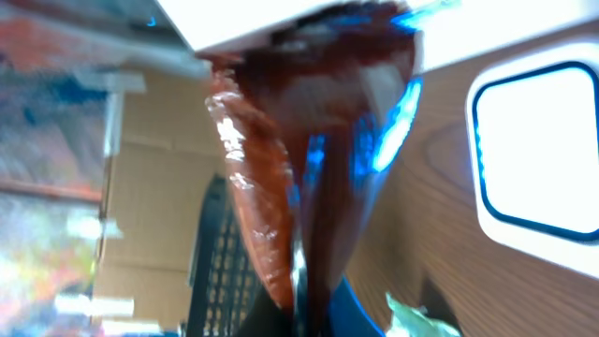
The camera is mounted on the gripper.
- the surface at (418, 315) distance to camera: 309 mm
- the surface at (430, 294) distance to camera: 325 mm
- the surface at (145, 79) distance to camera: 870 mm
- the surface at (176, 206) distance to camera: 944 mm
